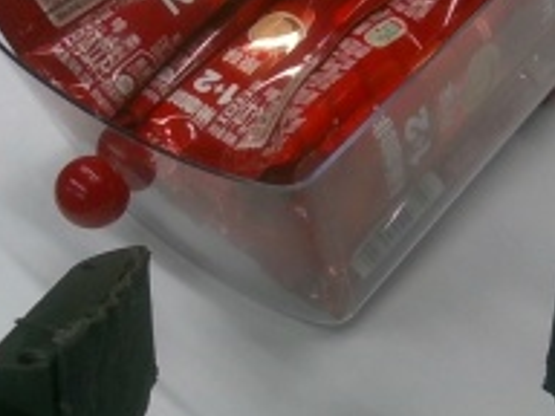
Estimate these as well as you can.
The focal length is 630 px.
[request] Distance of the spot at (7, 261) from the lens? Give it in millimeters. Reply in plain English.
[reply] It's about 181 millimetres away.
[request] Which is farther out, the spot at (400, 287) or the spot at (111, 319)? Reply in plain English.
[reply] The spot at (400, 287), by depth.
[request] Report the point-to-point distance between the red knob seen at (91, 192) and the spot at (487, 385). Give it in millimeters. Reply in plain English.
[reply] Around 102 millimetres, point to point.
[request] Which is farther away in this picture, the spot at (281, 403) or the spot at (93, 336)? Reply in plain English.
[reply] The spot at (281, 403) is the farther one.
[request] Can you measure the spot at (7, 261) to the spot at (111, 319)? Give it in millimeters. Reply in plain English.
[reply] It comes to 117 millimetres.
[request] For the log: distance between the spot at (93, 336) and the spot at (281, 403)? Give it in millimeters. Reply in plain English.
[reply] Roughly 79 millimetres in a straight line.
